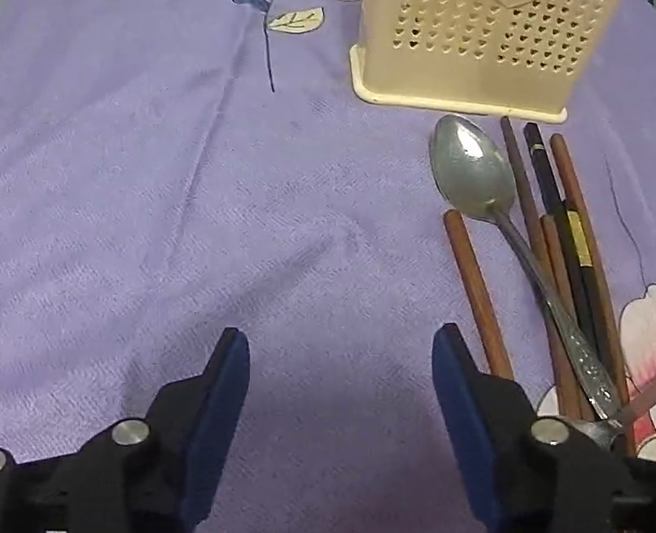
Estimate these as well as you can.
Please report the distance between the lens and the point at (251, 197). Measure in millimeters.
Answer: about 210 millimeters
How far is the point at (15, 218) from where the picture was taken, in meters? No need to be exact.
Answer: about 0.19 meters
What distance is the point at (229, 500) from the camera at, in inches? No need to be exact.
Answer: about 5 inches
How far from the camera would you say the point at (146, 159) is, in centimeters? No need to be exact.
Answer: about 22 centimeters
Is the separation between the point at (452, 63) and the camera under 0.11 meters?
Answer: no
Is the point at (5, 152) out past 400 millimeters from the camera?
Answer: no
